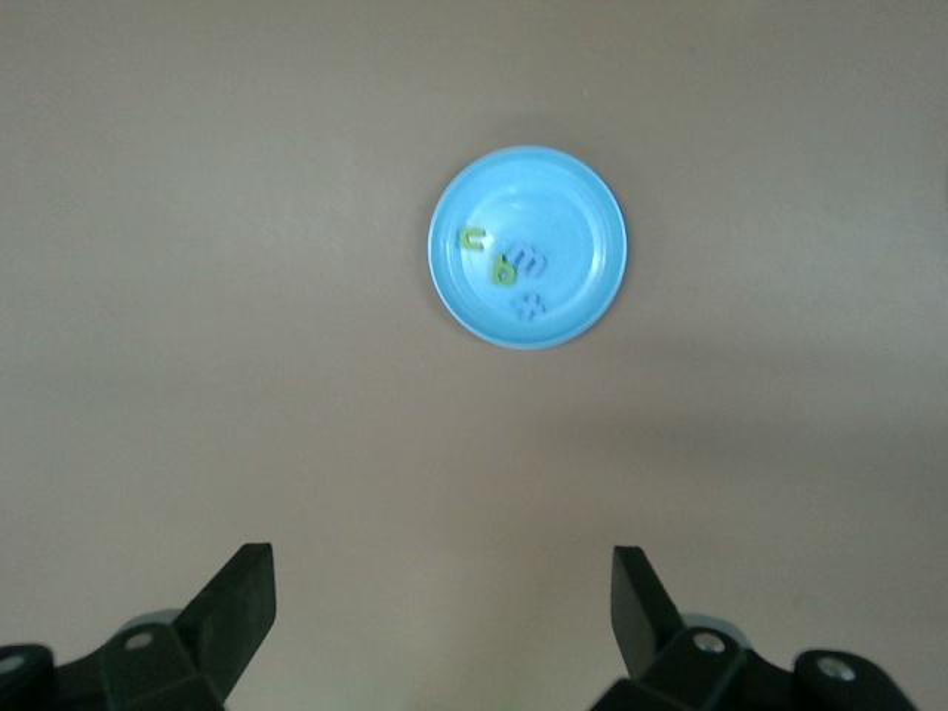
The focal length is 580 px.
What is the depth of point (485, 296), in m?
0.607
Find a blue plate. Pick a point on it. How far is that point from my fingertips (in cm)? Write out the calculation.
Where the fingertips would meet: pixel (442, 578), depth ≈ 16.4 cm
Blue plate: pixel (579, 217), depth ≈ 58.6 cm
Ahead = object depth - fingertip depth = 58.6 - 16.4 = 42.2 cm
Right of the fingertips ≈ 11.4 cm
Down from the fingertips ≈ -21.0 cm
Distance = sqrt(ahead^2 + right^2 + down^2) = sqrt(42.2^2 + 11.4^2 + (-21.0)^2) = 48.5 cm
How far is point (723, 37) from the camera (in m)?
0.560
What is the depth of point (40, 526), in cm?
68.6
